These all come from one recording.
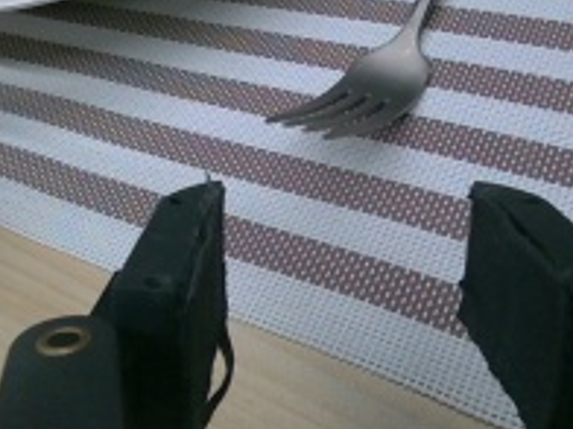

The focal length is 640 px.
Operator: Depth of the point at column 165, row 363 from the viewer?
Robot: 7.2 centimeters
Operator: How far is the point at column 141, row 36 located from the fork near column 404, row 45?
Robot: 9.4 centimeters
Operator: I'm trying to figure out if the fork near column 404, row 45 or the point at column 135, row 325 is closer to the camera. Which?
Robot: the point at column 135, row 325
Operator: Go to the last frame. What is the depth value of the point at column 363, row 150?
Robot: 17.1 centimeters
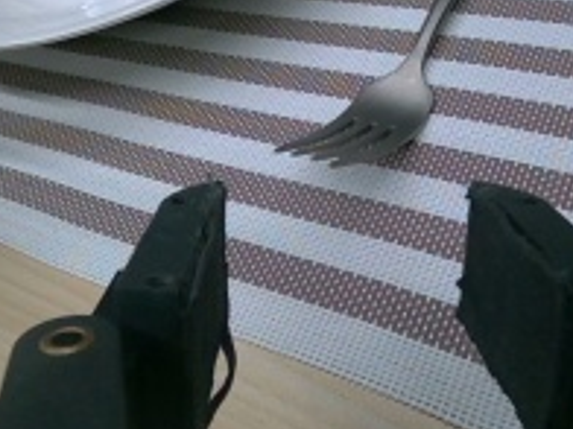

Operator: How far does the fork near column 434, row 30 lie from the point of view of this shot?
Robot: 19.9 centimeters
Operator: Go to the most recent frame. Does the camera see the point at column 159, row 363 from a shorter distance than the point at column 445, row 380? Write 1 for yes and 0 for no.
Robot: 1
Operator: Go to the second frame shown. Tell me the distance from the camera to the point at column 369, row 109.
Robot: 18.7 centimeters
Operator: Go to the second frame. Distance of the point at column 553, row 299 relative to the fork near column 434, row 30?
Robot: 14.6 centimeters
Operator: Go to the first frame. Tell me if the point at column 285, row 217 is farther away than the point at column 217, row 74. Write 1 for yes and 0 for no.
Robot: 0
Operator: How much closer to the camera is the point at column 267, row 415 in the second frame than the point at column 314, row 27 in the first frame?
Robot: 5.8 centimeters
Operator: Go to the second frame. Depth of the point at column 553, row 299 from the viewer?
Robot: 7.1 centimeters
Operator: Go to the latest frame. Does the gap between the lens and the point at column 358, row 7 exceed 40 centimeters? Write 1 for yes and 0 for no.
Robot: 0
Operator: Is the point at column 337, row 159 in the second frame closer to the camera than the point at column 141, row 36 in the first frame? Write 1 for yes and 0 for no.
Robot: 1
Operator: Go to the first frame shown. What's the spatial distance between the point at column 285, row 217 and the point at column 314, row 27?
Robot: 7.3 centimeters
